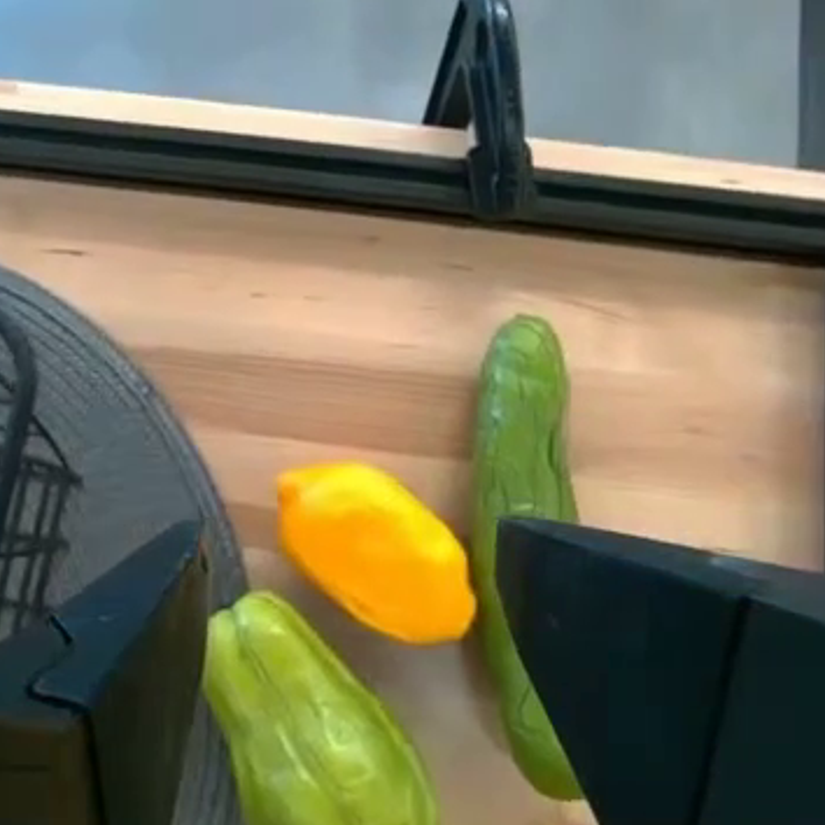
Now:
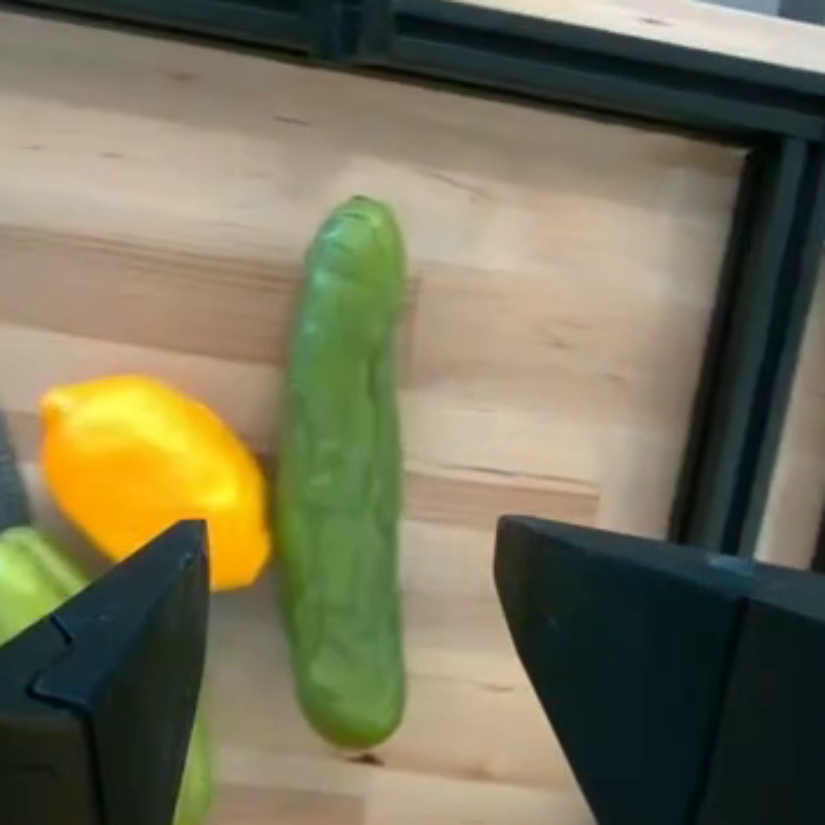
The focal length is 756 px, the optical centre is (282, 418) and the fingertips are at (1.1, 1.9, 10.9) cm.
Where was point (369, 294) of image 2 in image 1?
[543, 385]
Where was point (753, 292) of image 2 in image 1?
out of view
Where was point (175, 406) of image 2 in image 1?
[392, 482]
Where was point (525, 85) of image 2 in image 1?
[640, 228]
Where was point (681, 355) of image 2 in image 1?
[806, 436]
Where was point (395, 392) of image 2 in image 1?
[568, 469]
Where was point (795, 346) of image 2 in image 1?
out of view
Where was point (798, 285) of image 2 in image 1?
out of view
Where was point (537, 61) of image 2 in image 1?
[648, 210]
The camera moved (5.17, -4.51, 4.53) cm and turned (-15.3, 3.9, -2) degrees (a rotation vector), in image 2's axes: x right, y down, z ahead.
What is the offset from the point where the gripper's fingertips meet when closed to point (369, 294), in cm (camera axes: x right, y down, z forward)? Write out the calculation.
Same point in image 1: (543, 385)
Lens distortion: small
Corrected for the turn = (543, 385) rotated by (15.3, -3.9, 2) degrees = (502, 187)
Disparity in x = 502 - 369 = 133 px
Pixels from centre = 502 - 282 = 220 px
Depth = (focal length × move right - pixels from centre × move ahead) / disparity = (756 × 5.17 - 220 × 4.53) / 133 = (3908.52 - 996.6) / 133 = 2911.92 / 133 = 21.9 cm
Right of the camera = (x - centre x) × depth / focal length = (369 - 282) × 21.9 / 756 = 2.5 cm
Down from the camera = (y - centre y) × depth / focal length = (294 - 418) × 21.9 / 756 = -3.6 cm
Offset = (right, down, depth) - fingertips = (2.5, -3.6, 21.9) - (1.1, 1.9, 10.9) = (1.4, -5.5, 11.0) cm
If I closed now, would that point be between the fingertips? no
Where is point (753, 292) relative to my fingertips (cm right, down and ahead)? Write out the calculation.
Same point in image 1: out of view, so can't triangulate
Depth by eye ≈ 24.1 cm
Right of the camera ≈ 15.2 cm
Down from the camera ≈ -4.1 cm
Offset = (right, down, depth) - fingertips = (15.2, -4.1, 24.1) - (1.1, 1.9, 10.9) = (14.1, -6.0, 13.2) cm
If I closed now, would that point be between the fingertips? no
